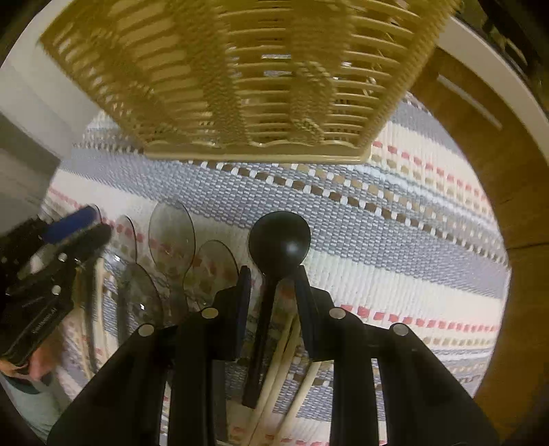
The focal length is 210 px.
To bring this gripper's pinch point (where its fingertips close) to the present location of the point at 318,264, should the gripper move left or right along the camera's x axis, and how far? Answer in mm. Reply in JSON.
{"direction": "right", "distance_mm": 30}

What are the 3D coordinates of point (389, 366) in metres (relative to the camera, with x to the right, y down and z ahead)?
(0.043, 0.052, 0.054)

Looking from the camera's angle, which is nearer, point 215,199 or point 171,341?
point 171,341

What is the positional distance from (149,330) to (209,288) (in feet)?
0.25

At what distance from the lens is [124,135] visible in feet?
0.56

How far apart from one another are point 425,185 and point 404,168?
0.02 metres

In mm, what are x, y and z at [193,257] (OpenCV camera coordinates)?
(-57, 25, 143)

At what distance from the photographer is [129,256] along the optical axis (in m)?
0.14

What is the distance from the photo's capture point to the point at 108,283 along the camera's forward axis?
5.55 inches

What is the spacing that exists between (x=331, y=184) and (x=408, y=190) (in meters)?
0.07

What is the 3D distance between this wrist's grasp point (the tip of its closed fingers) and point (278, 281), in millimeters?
6

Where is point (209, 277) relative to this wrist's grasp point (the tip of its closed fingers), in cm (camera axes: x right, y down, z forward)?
(-4.5, 0.1, 1.1)

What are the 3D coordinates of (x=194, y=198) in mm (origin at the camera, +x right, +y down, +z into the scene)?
(-58, -19, 149)

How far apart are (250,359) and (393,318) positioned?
0.354 feet

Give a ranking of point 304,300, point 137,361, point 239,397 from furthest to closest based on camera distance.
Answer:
point 239,397
point 304,300
point 137,361

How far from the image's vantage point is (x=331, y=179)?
14.8cm

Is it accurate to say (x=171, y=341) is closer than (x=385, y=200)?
Yes

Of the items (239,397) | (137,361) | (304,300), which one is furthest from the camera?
(239,397)

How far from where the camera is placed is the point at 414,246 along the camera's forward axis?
0.433 ft

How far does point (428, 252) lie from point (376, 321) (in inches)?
2.62

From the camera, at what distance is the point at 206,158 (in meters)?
0.15

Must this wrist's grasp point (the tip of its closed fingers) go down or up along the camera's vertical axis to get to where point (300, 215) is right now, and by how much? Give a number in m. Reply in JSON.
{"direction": "up", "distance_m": 0.042}

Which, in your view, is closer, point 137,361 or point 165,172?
point 137,361

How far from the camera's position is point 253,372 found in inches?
4.82

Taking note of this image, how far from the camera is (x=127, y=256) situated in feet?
0.47

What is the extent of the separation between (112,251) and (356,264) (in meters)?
0.20

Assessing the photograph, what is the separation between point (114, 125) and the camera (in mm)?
176
